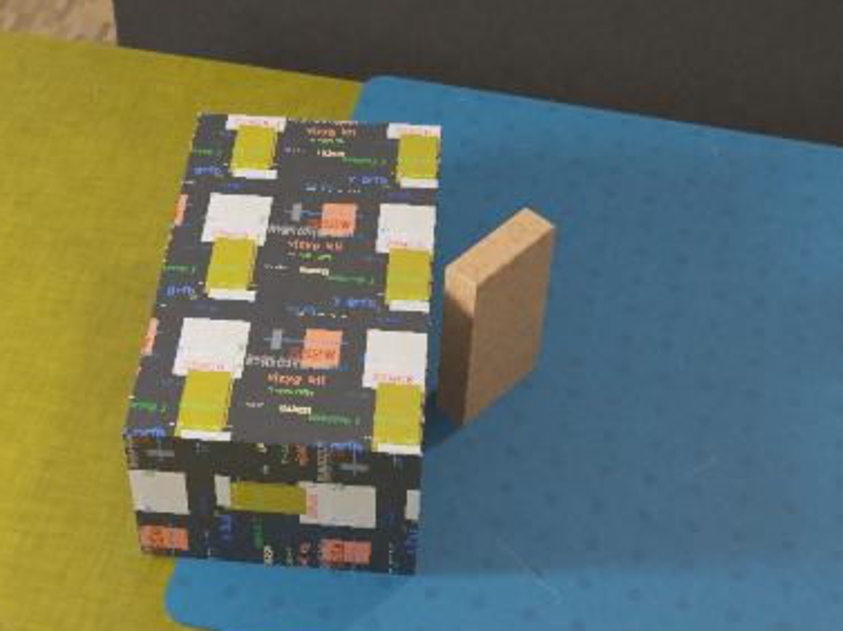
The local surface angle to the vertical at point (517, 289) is 0°.
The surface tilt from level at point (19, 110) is 0°.
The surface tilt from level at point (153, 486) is 90°.
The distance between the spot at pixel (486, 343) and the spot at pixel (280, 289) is 89 millimetres.
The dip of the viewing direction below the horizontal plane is 47°.
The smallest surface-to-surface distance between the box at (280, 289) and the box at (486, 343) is 5 millimetres.
